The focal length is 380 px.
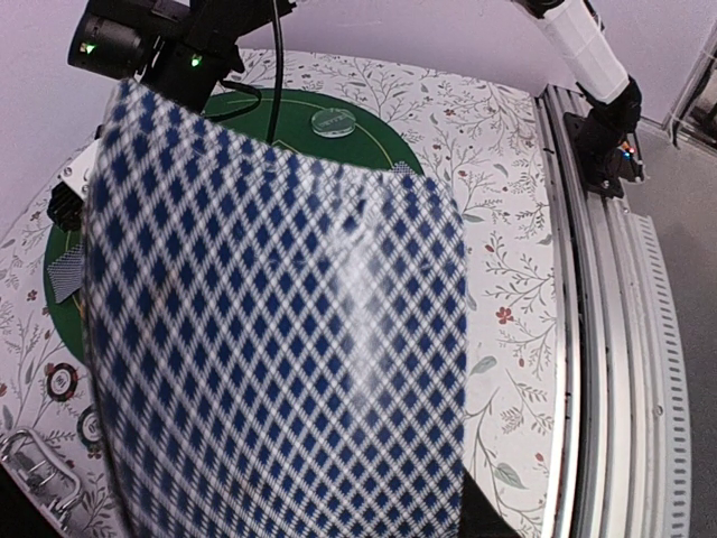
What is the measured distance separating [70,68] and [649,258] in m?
0.860

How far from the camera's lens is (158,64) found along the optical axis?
24.7 cm

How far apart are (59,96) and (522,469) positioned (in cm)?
73.5

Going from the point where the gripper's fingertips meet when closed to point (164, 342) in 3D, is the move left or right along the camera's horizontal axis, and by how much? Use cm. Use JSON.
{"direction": "left", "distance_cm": 2.4}

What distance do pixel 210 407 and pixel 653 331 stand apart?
0.452 meters

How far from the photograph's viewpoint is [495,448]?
0.889 feet

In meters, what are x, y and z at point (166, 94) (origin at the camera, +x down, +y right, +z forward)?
(-0.132, -0.148, 0.254)

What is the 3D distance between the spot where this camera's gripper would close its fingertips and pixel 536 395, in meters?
0.265

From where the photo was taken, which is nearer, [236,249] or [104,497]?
[236,249]

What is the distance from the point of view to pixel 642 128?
0.575 m

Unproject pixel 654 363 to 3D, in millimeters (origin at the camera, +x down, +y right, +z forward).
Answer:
(104, 314, 307)

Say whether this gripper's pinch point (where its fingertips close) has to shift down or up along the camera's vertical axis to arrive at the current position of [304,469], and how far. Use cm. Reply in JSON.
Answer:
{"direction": "up", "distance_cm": 2.2}

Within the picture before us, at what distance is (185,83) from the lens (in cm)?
25.3

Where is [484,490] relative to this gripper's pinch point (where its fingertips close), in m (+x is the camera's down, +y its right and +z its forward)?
(0.125, 0.100, 0.158)

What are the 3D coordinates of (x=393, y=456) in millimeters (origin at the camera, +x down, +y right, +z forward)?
(31, 6, 56)

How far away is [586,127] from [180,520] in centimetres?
61.6

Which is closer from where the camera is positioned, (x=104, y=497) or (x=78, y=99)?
(x=104, y=497)

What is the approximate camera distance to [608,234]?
1.334 ft

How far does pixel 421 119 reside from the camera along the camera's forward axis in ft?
1.710

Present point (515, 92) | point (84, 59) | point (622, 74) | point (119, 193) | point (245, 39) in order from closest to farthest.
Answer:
1. point (119, 193)
2. point (84, 59)
3. point (622, 74)
4. point (515, 92)
5. point (245, 39)

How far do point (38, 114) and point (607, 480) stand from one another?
804 mm

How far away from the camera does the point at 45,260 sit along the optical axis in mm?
361

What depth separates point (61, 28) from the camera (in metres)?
0.368

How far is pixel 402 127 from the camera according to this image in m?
0.507

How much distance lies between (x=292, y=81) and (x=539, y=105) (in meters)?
0.442

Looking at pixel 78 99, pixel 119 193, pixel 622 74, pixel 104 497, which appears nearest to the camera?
pixel 119 193

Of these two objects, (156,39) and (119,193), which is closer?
(119,193)
